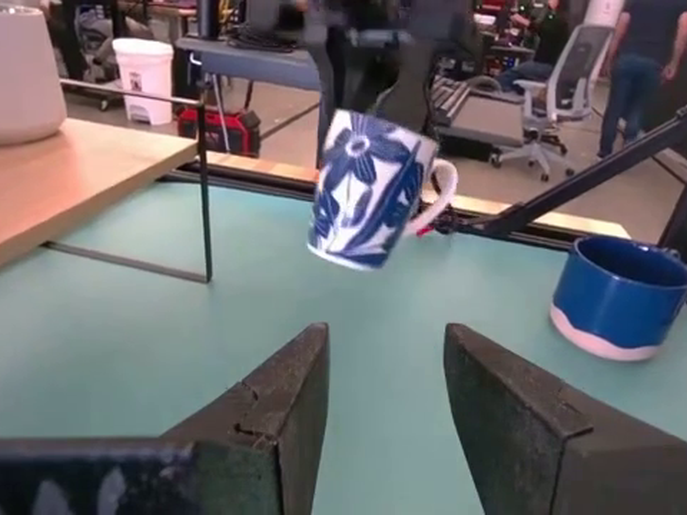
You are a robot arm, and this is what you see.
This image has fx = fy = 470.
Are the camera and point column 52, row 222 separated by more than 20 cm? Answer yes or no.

yes

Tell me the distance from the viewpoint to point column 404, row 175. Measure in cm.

33.5

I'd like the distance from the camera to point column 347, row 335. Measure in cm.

42.5

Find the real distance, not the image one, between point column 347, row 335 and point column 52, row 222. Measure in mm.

251

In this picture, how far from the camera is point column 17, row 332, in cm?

38.6

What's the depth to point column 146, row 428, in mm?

317

